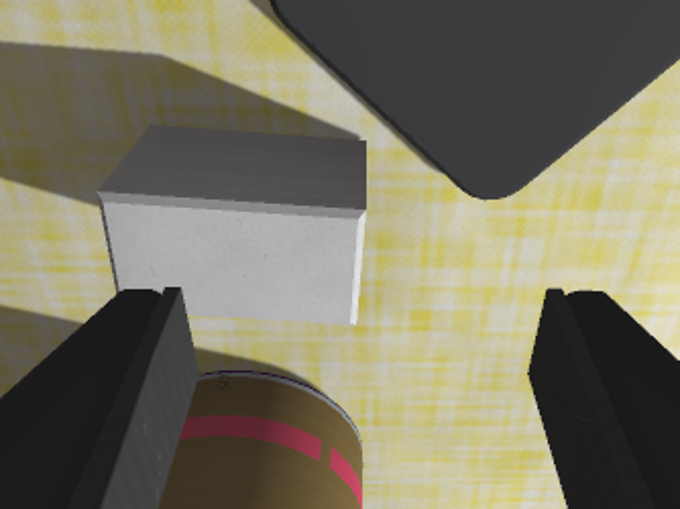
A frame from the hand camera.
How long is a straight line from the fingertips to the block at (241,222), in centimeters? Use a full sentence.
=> The distance from the fingertips to the block at (241,222) is 4.4 cm.
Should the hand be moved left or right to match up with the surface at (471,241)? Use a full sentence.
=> To center on the surface at (471,241), the arm must translate right.
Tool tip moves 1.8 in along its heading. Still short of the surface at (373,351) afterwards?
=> yes
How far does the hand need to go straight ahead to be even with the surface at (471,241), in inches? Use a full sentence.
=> In the pointing direction, the distance still to close between the jaws and the surface at (471,241) is 2.8 in.
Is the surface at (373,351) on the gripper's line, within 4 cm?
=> no
